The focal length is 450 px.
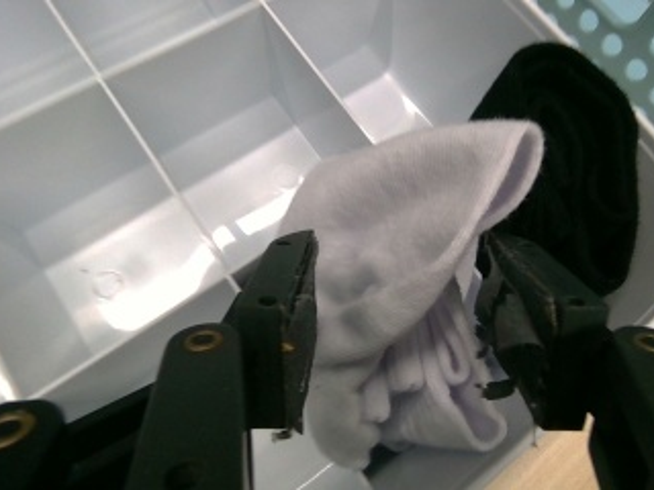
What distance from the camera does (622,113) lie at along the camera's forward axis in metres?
0.117

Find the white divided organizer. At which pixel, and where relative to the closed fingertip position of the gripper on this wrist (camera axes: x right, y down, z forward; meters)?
(133,205), offset (-0.100, -0.024, 0.082)

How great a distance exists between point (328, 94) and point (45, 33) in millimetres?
139

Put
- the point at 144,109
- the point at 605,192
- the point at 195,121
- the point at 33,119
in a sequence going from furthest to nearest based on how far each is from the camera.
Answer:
the point at 195,121, the point at 144,109, the point at 33,119, the point at 605,192

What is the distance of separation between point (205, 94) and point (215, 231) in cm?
5.6

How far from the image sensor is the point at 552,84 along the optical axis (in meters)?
0.125

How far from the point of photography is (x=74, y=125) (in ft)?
0.521

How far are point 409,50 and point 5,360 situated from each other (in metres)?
0.184

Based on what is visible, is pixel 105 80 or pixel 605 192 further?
pixel 105 80

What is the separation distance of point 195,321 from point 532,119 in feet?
0.383

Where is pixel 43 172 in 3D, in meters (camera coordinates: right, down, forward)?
(-0.103, -0.026, 0.169)

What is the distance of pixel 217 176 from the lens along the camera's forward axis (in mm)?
199

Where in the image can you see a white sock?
(409,256)

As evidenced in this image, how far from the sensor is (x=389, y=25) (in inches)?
7.79

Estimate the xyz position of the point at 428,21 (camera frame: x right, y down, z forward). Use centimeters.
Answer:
(4.1, -9.0, 17.5)

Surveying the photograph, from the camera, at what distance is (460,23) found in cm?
16.0

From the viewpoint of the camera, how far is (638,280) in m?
0.123

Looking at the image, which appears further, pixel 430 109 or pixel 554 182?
pixel 430 109

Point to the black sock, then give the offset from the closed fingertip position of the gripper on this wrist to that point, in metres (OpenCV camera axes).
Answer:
(573,154), offset (0.053, -0.034, 0.011)

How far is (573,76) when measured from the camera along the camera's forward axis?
4.81 inches
